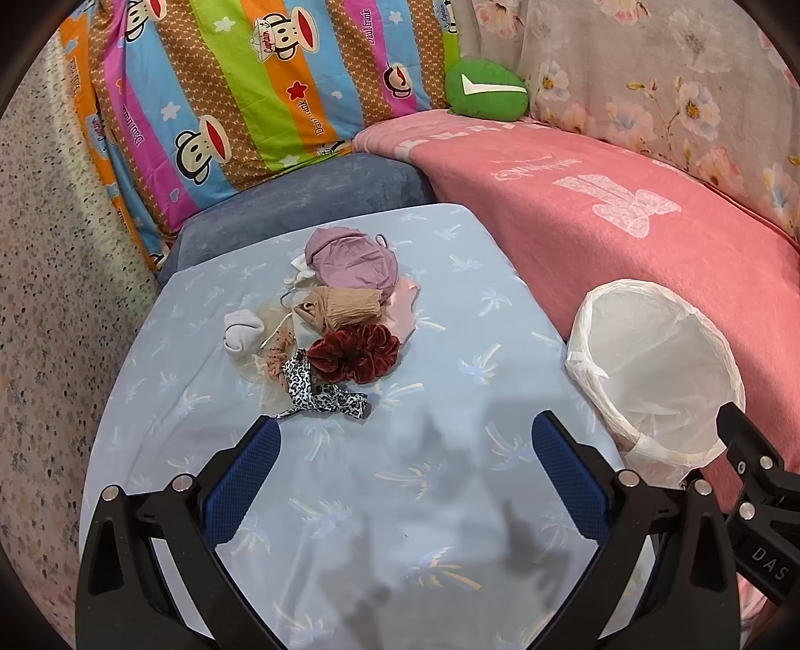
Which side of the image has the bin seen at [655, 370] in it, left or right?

right

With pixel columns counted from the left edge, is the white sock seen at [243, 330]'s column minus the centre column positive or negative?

negative

